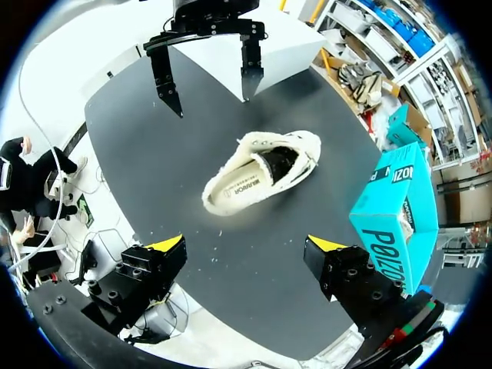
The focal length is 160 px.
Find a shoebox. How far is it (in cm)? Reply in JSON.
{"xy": [373, 217], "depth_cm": 26.7}
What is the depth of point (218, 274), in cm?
29.0
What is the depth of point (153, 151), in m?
0.307
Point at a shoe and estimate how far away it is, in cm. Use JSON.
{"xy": [269, 163], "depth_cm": 25.0}
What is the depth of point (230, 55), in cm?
23.0
